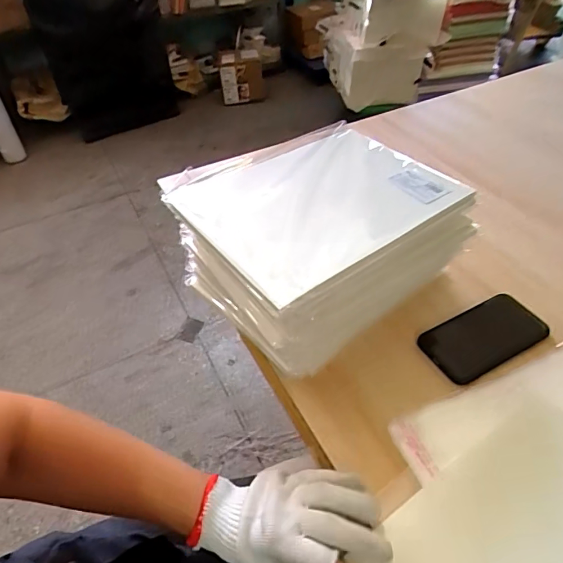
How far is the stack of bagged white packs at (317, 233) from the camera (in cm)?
52.2
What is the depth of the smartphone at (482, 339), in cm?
53.8
